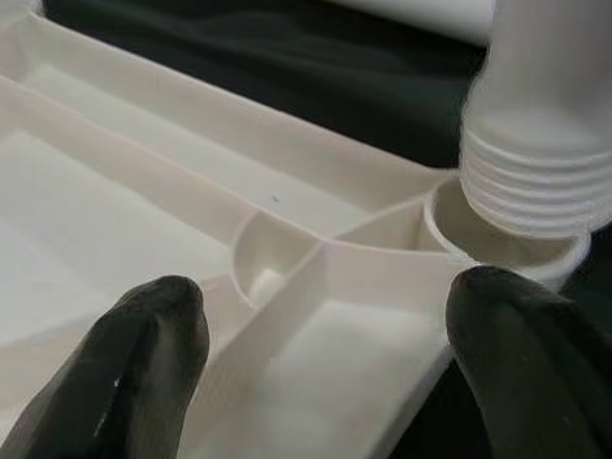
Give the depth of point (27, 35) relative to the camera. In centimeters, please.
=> around 30.8 centimeters
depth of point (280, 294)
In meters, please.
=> around 0.162 meters
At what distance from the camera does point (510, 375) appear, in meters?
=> around 0.078 meters
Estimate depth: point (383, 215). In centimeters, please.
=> around 18.5 centimeters
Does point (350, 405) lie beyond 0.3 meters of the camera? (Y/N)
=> N
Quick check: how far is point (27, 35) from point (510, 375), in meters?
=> around 0.329 meters
